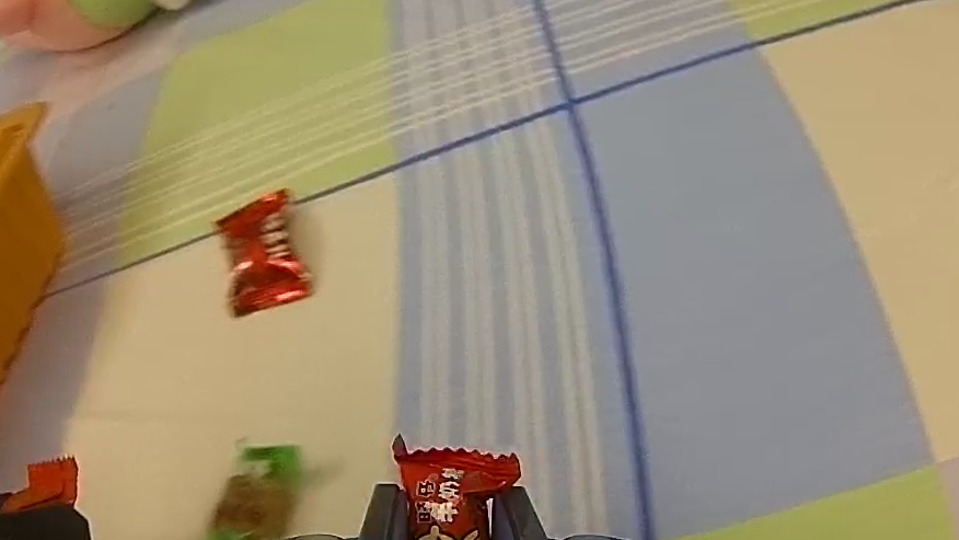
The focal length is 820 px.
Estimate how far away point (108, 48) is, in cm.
53.5
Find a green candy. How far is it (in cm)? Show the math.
Pixel: (260, 493)
Opposite edges: (224, 490), (293, 518)
Apparent size = sqrt((293 - 224)^2 + (518 - 490)^2) = 74 px
True size: about 2.3 cm
Depth = focal length * true size / apparent size = 820 * 2.3 / 74 = 25.5 cm
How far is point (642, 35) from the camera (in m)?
0.31
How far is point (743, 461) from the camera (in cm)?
19.7
